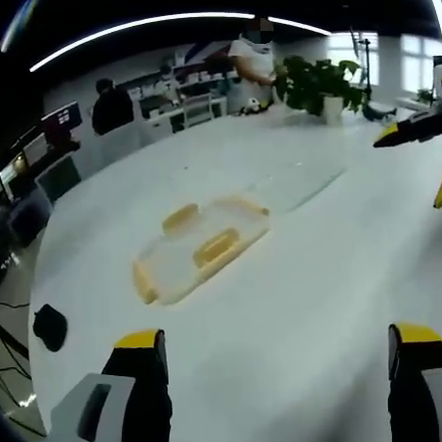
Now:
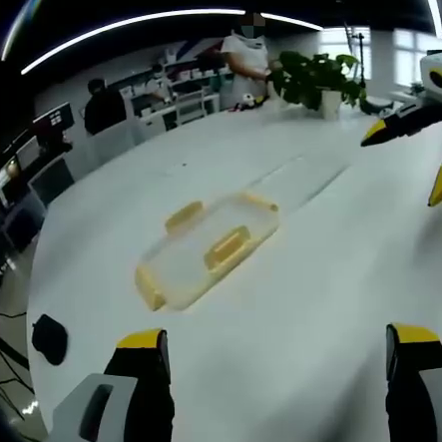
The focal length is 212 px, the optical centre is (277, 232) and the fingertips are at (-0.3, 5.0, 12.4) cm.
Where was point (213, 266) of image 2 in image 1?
[201, 265]
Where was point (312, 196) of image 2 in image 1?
[305, 200]
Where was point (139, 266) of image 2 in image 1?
[136, 263]
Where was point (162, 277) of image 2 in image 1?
[155, 274]
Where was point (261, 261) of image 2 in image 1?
[248, 262]
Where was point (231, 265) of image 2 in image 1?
[220, 265]
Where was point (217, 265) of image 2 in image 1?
[205, 264]
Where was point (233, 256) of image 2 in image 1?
[222, 256]
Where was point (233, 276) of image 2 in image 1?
[222, 275]
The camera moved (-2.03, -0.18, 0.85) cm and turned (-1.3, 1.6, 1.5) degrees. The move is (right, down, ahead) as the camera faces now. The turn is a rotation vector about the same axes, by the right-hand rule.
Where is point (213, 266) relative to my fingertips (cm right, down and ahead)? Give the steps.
Match in image 1: (201, 265)
Lens distortion: small
With the camera's turn undone = (201, 265) rotated by (1.3, -1.6, -1.5) degrees = (195, 262)
Disparity in x = 195 - 213 = -18 px
Pixels from centre = 195 - 277 = -82 px
Depth = (focal length * move right - pixels from centre * move ahead) / disparity = (212 * (-2.03) - (-82) * 0.85) / (-18) = (-430.36 - (-69.7)) / (-18) = -360.66 / (-18) = 20.0 cm
Right of the camera ~ -6.3 cm
Down from the camera ~ 3.4 cm
From the fingertips = (right, down, depth) - fingertips = (-6.3, 3.4, 20.0) - (-0.3, 5.0, 12.4) = (-6.0, -1.6, 7.6) cm
Between the fingers? no
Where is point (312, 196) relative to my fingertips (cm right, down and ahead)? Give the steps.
Match in image 1: (305, 200)
Lens distortion: small
With the camera's turn undone = (305, 200) rotated by (1.3, -1.6, -1.5) degrees = (298, 195)
Disparity in x = 298 - 312 = -14 px
Pixels from centre = 298 - 277 = 21 px
Depth = (focal length * move right - pixels from centre * move ahead) / disparity = (212 * (-2.03) - 21 * 0.85) / (-14) = (-430.36 - 17.85) / (-14) = -448.21 / (-14) = 32.0 cm
Right of the camera ~ 5.4 cm
Down from the camera ~ -5.6 cm
From the fingertips = (right, down, depth) - fingertips = (5.4, -5.6, 32.0) - (-0.3, 5.0, 12.4) = (5.7, -10.6, 19.6) cm
Between the fingers? no
